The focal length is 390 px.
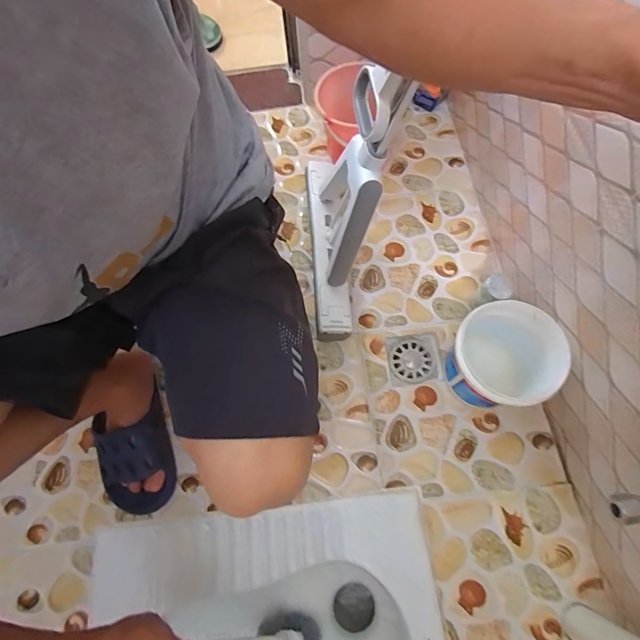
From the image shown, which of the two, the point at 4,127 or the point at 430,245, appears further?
the point at 430,245

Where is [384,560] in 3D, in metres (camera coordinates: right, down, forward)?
(0.101, 0.374, 0.599)

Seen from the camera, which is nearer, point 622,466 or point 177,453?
point 622,466

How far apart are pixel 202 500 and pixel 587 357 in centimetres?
64.1

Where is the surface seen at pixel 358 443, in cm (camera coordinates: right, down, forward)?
(6.5, 21.3, 66.2)

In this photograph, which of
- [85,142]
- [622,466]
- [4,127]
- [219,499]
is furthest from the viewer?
[622,466]

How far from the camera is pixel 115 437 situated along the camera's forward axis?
24.11 inches

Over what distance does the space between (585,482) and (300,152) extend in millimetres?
836

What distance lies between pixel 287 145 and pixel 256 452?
2.475ft

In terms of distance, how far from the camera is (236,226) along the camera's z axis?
0.422 meters

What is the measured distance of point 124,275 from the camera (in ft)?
1.124

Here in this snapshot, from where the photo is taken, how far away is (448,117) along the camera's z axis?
0.904m

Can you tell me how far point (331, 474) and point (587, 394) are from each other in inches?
16.07

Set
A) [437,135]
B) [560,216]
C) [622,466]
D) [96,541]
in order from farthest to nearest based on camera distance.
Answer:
[437,135], [96,541], [560,216], [622,466]

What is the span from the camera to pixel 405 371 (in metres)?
0.719

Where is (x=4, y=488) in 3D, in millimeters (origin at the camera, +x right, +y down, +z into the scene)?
(-544, 290, 664)

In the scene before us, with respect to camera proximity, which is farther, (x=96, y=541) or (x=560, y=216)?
(x=96, y=541)

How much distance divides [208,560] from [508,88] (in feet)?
2.306

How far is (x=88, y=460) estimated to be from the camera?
0.671 m

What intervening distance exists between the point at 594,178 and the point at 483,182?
311 millimetres

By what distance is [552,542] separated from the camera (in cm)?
59.7

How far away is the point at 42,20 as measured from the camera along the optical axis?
0.162m

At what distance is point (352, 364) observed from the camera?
71.4 centimetres
